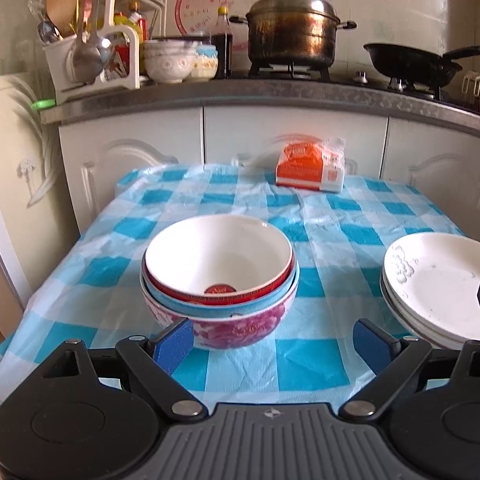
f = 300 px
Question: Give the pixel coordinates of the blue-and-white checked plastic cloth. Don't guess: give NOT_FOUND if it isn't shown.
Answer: 314,359

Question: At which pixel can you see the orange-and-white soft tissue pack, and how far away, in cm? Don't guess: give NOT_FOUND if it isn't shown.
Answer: 311,167, 53.1 centimeters

